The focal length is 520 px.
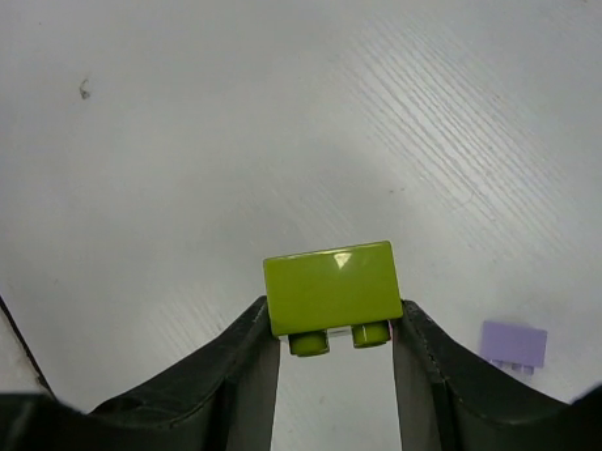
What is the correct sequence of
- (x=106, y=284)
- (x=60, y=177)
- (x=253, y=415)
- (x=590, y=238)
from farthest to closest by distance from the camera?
(x=60, y=177) > (x=106, y=284) > (x=590, y=238) > (x=253, y=415)

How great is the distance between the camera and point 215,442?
0.239 ft

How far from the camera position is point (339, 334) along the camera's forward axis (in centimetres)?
13.4

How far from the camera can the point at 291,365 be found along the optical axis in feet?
1.03

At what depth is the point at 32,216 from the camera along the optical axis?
1.294 feet

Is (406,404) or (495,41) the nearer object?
(406,404)

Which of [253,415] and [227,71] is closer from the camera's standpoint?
[253,415]

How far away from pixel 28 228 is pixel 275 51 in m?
0.22

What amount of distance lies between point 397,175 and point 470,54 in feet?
0.30

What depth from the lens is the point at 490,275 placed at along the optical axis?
0.960 ft

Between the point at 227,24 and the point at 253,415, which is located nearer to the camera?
the point at 253,415

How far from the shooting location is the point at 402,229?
31.3 cm

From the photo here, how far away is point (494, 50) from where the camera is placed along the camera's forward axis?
321 mm

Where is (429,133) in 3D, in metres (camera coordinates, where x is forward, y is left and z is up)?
(0.321, -0.081, 0.058)

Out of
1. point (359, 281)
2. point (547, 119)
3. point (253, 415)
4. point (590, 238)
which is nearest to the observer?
point (253, 415)

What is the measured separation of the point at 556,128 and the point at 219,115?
0.727 ft

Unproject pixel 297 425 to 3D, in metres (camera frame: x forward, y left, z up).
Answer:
(0.305, 0.002, -0.119)

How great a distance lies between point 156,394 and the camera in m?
0.08

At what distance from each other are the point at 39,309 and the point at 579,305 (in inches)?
13.94

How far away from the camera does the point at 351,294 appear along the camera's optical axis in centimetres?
12.4

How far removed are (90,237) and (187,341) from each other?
10.8cm

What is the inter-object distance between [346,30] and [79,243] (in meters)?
0.24

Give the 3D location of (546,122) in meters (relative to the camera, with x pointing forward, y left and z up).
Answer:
(0.302, -0.148, 0.062)
